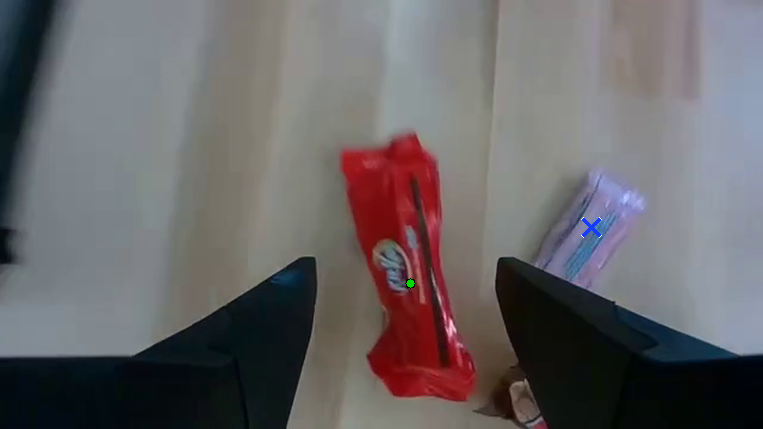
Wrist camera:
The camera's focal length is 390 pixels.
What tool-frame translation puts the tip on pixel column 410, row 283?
0.1 cm to the left, 0.7 cm down, 1.1 cm forward
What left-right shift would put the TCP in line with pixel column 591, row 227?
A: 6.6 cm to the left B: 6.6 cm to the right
B: 6.6 cm to the right
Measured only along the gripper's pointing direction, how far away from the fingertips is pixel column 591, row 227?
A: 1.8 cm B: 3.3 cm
B: 3.3 cm
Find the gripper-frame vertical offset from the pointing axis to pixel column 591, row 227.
0.3 cm up
